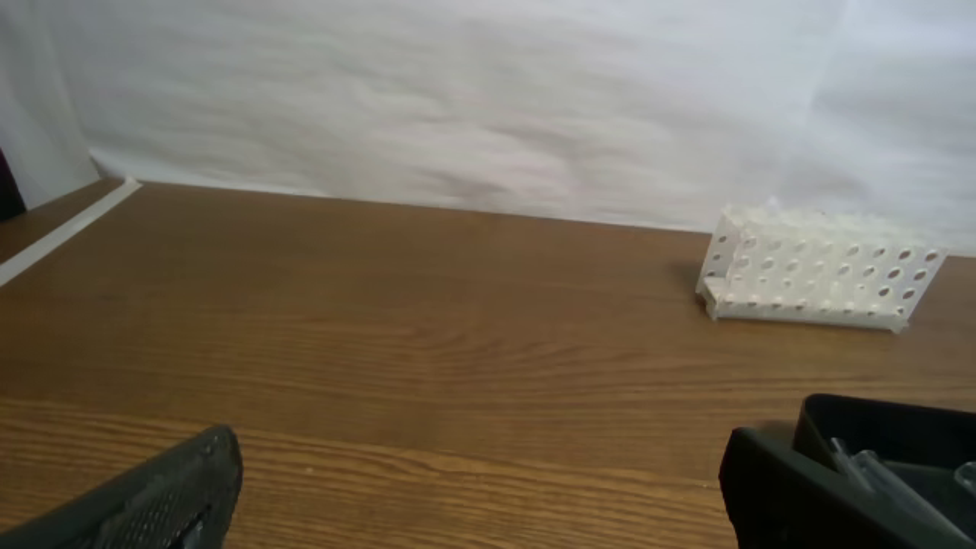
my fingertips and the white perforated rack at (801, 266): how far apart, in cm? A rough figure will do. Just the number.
45

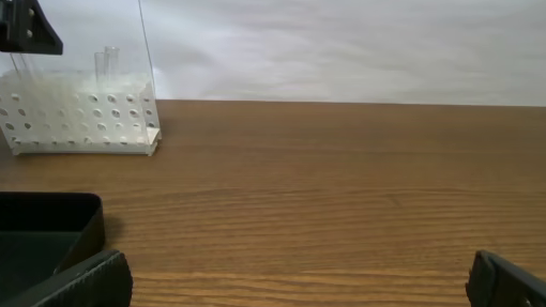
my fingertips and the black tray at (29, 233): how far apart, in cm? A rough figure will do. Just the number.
35

